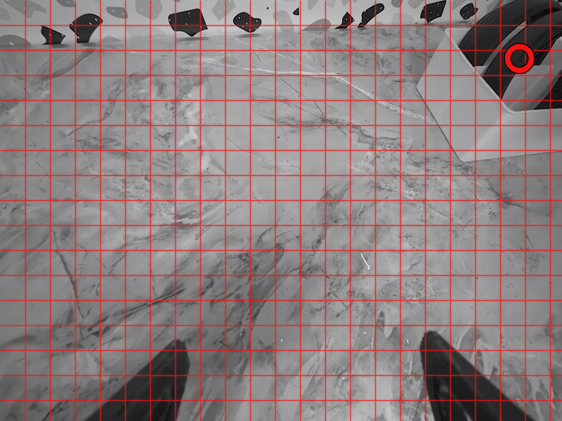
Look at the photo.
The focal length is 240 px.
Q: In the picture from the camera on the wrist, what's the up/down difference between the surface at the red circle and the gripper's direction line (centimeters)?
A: 10.9cm up
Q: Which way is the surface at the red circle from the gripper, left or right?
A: right
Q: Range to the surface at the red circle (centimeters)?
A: ~26.1cm
